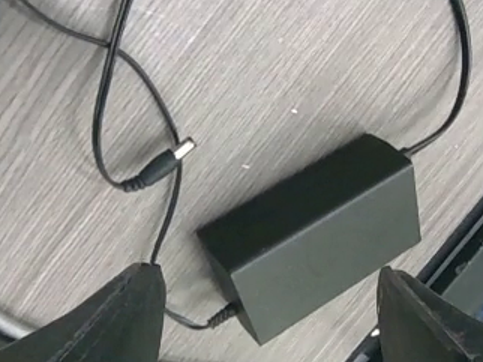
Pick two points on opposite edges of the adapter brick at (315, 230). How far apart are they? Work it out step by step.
Actual size ≈ 6.5 cm
Edge pixels: (285, 178), (349, 287)
Apparent size = √((349 − 285)² + (287 − 178)²) = 126 px
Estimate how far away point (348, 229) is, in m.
0.284
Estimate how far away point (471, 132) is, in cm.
35.7
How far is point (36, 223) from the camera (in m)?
0.239
